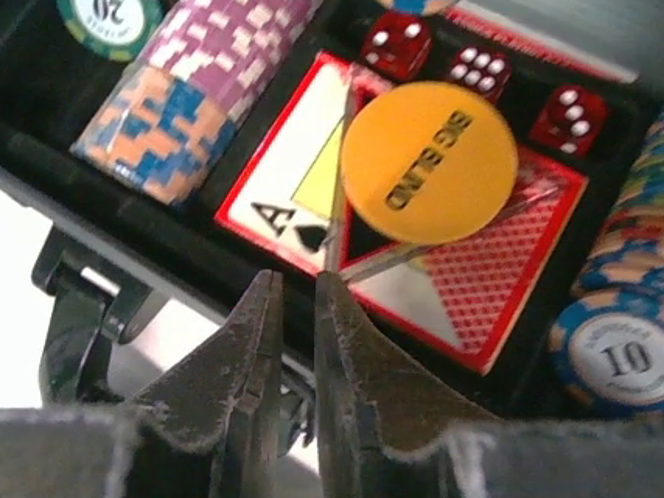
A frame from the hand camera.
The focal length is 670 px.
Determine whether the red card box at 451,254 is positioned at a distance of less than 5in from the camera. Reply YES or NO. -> NO
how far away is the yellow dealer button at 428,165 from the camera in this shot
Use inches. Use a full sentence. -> From where the picture was taken, the yellow dealer button at 428,165 is about 7.3in away.
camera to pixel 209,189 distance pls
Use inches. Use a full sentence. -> Pixel 209,189 lies at roughly 8.1in from the camera.
